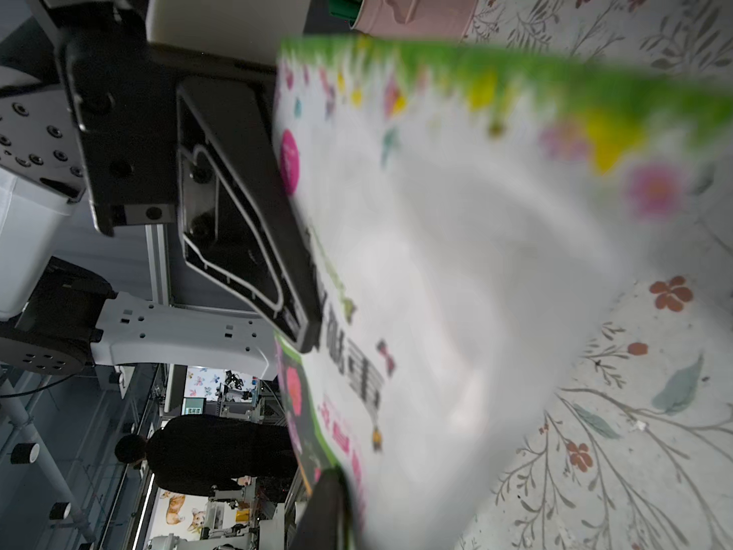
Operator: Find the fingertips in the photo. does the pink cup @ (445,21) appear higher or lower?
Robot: higher
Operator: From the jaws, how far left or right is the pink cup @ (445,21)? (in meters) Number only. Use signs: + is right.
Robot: +0.084
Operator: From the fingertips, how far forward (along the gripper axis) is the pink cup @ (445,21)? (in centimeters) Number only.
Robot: 37.1
